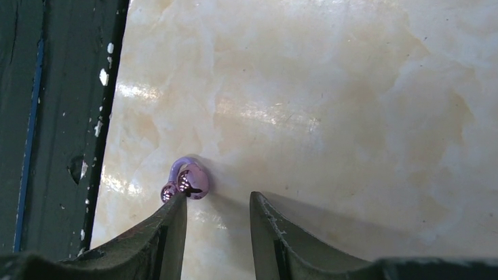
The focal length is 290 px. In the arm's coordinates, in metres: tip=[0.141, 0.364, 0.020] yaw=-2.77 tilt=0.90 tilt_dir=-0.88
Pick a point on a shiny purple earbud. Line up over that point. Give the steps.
Shiny purple earbud: at (186, 180)
Spot straight below the gripper: (225, 196)
Offset right in the image ≈ -0.019 m
Offset up in the image ≈ 0.009 m
Image right, in the arm's axes = (cos(yaw), sin(yaw)) = (cos(-2.77), sin(-2.77)) = (-0.932, -0.363)
Image up, in the arm's axes = (-sin(yaw), cos(yaw)) = (0.363, -0.932)
Move = offset right × image right + offset up × image up = -0.019 × (-0.932, -0.363) + 0.009 × (0.363, -0.932) = (0.021, -0.001) m
Target = tip + move = (0.141, 0.364) + (0.021, -0.001) = (0.162, 0.363) m
Length of the move = √(0.021² + (-0.001)²) = 0.021 m
Lined up before the move (within 0.02 m)? 0.021 ≥ 0.02, so no
